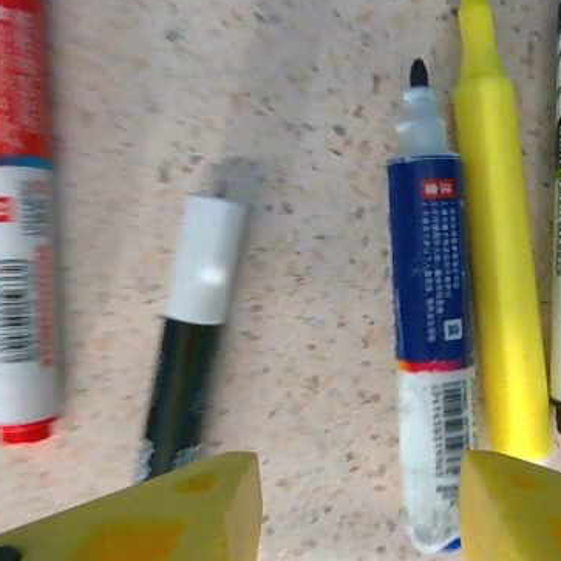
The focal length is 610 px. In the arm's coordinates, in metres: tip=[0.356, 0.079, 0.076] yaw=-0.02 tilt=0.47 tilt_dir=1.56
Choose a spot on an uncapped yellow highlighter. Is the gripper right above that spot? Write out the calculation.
Uncapped yellow highlighter: pixel (501, 237)
Spot straight below the gripper: (360, 390)
Offset right in the picture ≈ 0.034 m
Offset up in the picture ≈ 0.040 m
Picture right, in the arm's axes = (cos(yaw), sin(yaw)) = (cos(-0.02), sin(-0.02)) = (1.000, -0.020)
Picture up, in the arm's axes = (-sin(yaw), cos(yaw)) = (0.020, 1.000)
Move = offset right · picture right + offset up · picture up = 0.034 · (1.000, -0.020) + 0.040 · (0.020, 1.000) = (0.035, 0.039) m
Target = tip + move = (0.356, 0.079) + (0.035, 0.039) = (0.391, 0.118) m
Length of the move = √(0.035² + 0.039²) = 0.052 m
Lined up (within 0.02 m)? 0.052 ≥ 0.02, so no
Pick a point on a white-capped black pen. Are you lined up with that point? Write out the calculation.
White-capped black pen: pixel (187, 345)
Spot straight below the gripper: (360, 390)
Offset right in the picture ≈ -0.042 m
Offset up in the picture ≈ 0.014 m
Picture right, in the arm's axes = (cos(yaw), sin(yaw)) = (cos(-0.02), sin(-0.02)) = (1.000, -0.020)
Picture up, in the arm's axes = (-sin(yaw), cos(yaw)) = (0.020, 1.000)
Move = offset right · picture right + offset up · picture up = -0.042 · (1.000, -0.020) + 0.014 · (0.020, 1.000) = (-0.042, 0.015) m
Target = tip + move = (0.356, 0.079) + (-0.042, 0.015) = (0.314, 0.094) m
Length of the move = √((-0.042)² + 0.015²) = 0.045 m
Lined up (within 0.02 m)? 0.045 ≥ 0.02, so no
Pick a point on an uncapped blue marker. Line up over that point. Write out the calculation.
Uncapped blue marker: pixel (431, 329)
Spot straight below the gripper: (360, 390)
Offset right in the picture ≈ 0.017 m
Offset up in the picture ≈ 0.018 m
Picture right, in the arm's axes = (cos(yaw), sin(yaw)) = (cos(-0.02), sin(-0.02)) = (1.000, -0.020)
Picture up, in the arm's axes = (-sin(yaw), cos(yaw)) = (0.020, 1.000)
Move = offset right · picture right + offset up · picture up = 0.017 · (1.000, -0.020) + 0.018 · (0.020, 1.000) = (0.017, 0.018) m
Target = tip + move = (0.356, 0.079) + (0.017, 0.018) = (0.373, 0.097) m
Length of the move = √(0.017² + 0.018²) = 0.025 m
Lined up before moving (within 0.02 m)? 0.025 ≥ 0.02, so no
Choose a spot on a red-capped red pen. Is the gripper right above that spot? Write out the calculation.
Red-capped red pen: pixel (14, 159)
Spot straight below the gripper: (360, 390)
Offset right in the picture ≈ -0.084 m
Offset up in the picture ≈ 0.059 m
Picture right, in the arm's axes = (cos(yaw), sin(yaw)) = (cos(-0.02), sin(-0.02)) = (1.000, -0.020)
Picture up, in the arm's axes = (-sin(yaw), cos(yaw)) = (0.020, 1.000)
Move = offset right · picture right + offset up · picture up = -0.084 · (1.000, -0.020) + 0.059 · (0.020, 1.000) = (-0.083, 0.061) m
Target = tip + move = (0.356, 0.079) + (-0.083, 0.061) = (0.273, 0.140) m
Length of the move = √((-0.083)² + 0.061²) = 0.103 m
Lined up (within 0.02 m)? 0.103 ≥ 0.02, so no
